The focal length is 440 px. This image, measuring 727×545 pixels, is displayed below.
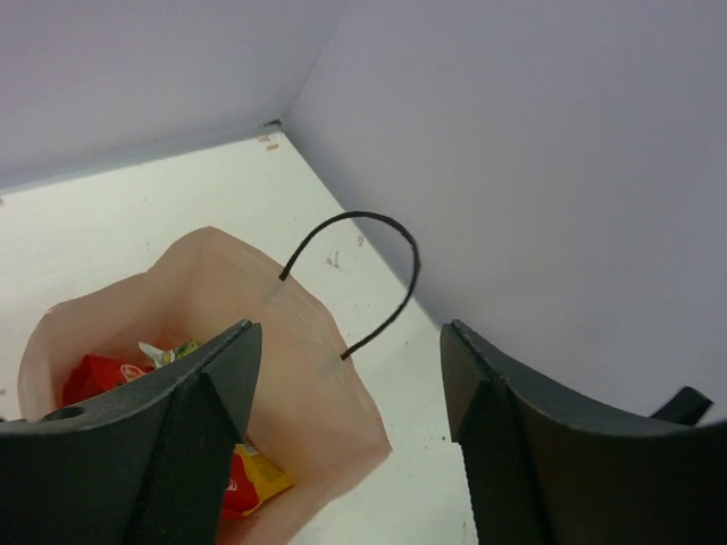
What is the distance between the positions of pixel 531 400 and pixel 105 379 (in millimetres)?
371

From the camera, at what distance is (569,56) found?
1.778 feet

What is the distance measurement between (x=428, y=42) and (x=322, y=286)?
0.389 meters

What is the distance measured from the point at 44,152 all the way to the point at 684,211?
30.32 inches

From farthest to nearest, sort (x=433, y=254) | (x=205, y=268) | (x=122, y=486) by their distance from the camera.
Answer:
1. (x=433, y=254)
2. (x=205, y=268)
3. (x=122, y=486)

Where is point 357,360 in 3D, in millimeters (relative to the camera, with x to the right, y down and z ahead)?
(-20, 123, 646)

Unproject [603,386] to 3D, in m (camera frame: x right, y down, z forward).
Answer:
(0.365, 0.173, 0.689)

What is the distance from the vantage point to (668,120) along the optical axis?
0.510m

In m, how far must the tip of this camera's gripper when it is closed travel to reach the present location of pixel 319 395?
0.220

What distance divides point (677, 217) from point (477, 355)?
22.43 inches

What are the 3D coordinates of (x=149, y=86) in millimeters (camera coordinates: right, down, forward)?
(-273, -233, 540)

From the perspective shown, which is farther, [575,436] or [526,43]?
[526,43]

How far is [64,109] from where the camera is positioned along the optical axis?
485 millimetres

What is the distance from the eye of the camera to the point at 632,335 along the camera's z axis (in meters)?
0.632

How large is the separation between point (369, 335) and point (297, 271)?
0.147 m

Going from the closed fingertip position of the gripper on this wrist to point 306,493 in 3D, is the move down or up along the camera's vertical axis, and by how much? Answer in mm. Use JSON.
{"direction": "down", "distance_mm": 153}

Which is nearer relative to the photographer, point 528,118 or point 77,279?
point 77,279

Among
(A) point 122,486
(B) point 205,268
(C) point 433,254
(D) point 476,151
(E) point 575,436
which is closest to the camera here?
(E) point 575,436

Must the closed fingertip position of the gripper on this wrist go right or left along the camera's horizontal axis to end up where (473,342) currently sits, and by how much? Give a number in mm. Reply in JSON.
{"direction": "right", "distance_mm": 35}

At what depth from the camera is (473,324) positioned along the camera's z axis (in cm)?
78.3

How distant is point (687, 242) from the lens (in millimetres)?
546

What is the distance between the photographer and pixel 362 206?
0.818 meters

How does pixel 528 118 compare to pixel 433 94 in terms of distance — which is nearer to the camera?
pixel 528 118

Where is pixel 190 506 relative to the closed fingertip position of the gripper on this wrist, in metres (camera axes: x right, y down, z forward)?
(-0.031, 0.026, -0.053)

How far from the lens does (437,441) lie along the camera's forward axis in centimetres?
65.3

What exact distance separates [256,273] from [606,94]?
479mm

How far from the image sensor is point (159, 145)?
0.640 m
